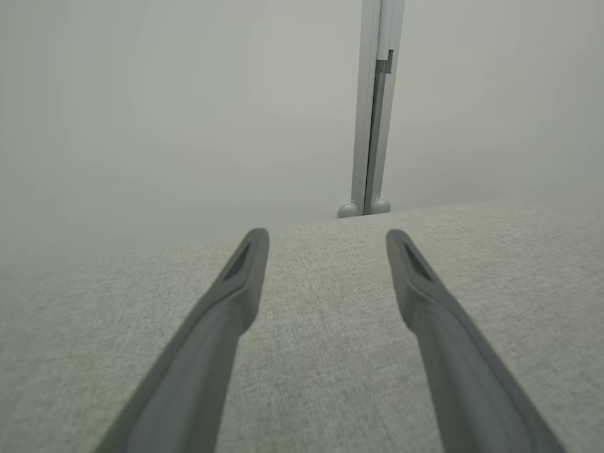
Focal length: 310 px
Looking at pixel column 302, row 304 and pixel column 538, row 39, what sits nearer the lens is pixel column 302, row 304.
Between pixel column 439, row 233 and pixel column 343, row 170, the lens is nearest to pixel column 439, row 233.
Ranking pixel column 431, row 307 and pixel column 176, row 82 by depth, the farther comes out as pixel column 176, row 82.
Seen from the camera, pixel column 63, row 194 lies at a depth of 471 millimeters.
